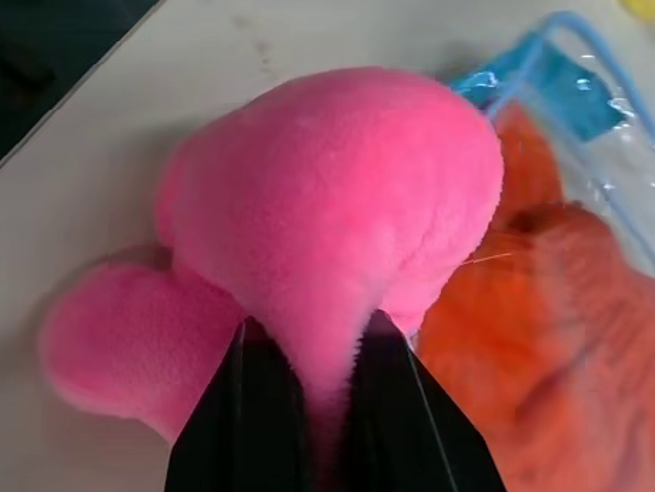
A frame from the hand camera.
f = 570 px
deeper object, pixel x=405, y=478 vs pixel x=587, y=315: pixel x=587, y=315
measured distance pixel x=107, y=303 to the pink plush at x=334, y=228: 5 cm
3D distance between pixel x=630, y=26 and pixel x=371, y=348: 44 cm
viewer distance to pixel x=554, y=285: 20 cm
pixel x=630, y=26 depth estimate: 42 cm
sensor-to-pink plush at x=334, y=228 distance: 7 cm
